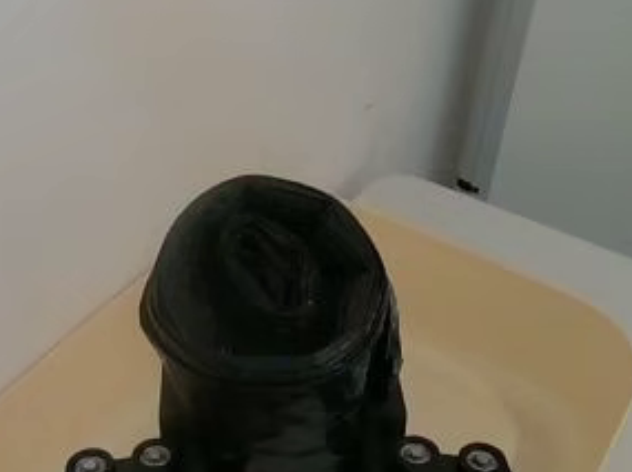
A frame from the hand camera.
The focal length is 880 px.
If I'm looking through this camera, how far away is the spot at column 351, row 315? Approximately 15.2 cm.
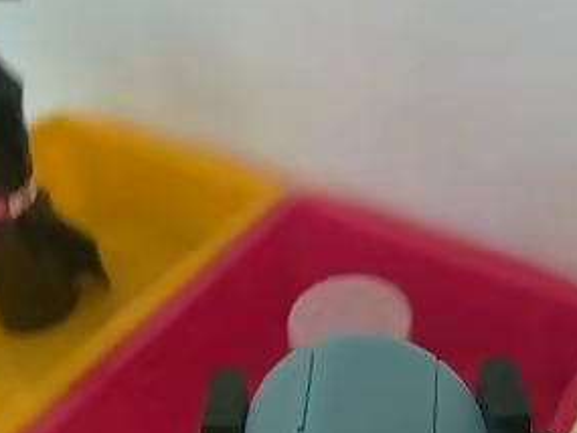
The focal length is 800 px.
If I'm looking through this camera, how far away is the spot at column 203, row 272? Approximately 37.1 cm.
